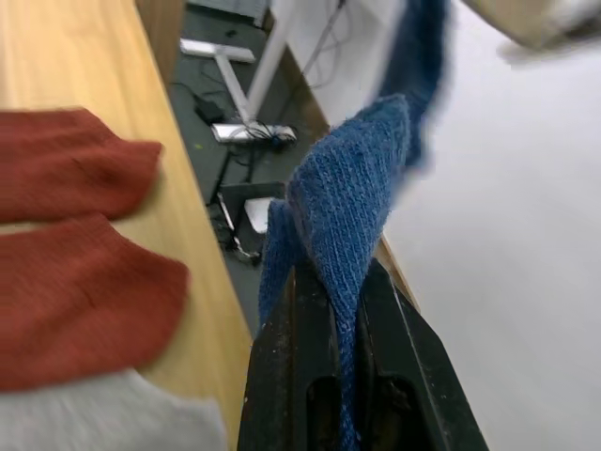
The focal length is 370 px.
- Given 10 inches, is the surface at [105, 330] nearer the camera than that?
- Yes
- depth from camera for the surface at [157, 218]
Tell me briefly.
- 9.5 inches, roughly.
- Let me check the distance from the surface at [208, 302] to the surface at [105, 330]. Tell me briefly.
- About 2.3 inches.
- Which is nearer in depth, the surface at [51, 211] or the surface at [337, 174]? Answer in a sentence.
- The surface at [337, 174] sits closer.
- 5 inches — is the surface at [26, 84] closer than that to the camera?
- No
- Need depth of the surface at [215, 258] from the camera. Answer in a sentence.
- The surface at [215, 258] sits about 9.6 inches away.
